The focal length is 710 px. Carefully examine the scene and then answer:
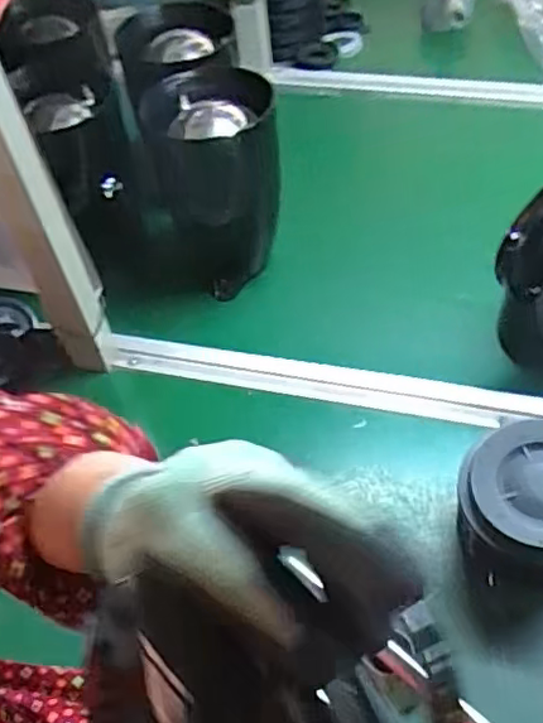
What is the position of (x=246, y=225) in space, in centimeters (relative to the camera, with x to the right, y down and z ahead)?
(-2.5, -13.9, 80.1)

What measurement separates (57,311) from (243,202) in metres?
0.22

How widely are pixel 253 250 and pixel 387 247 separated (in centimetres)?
30.1

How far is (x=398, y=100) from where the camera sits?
1041mm

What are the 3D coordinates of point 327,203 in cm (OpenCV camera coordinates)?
(8.1, -21.3, 105.3)

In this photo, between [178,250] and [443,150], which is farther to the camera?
[443,150]

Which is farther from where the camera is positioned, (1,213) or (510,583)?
(1,213)

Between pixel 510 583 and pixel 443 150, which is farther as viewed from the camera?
pixel 443 150

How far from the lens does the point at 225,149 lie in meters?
0.72

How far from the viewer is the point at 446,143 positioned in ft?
3.31

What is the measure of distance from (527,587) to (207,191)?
0.50m

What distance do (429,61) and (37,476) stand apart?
1.09 m

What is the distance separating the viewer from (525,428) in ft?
1.81

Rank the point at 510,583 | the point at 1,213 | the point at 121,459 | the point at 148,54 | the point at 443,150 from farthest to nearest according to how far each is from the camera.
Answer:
1. the point at 443,150
2. the point at 148,54
3. the point at 1,213
4. the point at 510,583
5. the point at 121,459

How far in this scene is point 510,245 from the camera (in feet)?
2.00

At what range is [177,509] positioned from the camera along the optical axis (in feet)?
0.78

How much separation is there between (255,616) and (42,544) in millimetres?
156

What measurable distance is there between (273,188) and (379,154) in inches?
13.79

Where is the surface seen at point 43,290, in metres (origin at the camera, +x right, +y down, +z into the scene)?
(-0.218, -0.062, 0.712)

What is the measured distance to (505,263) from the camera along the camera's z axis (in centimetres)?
62.5

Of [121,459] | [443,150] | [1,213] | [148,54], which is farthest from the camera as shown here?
[443,150]

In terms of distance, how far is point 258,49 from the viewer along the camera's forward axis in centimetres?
110.1

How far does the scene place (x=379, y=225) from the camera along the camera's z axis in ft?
3.49
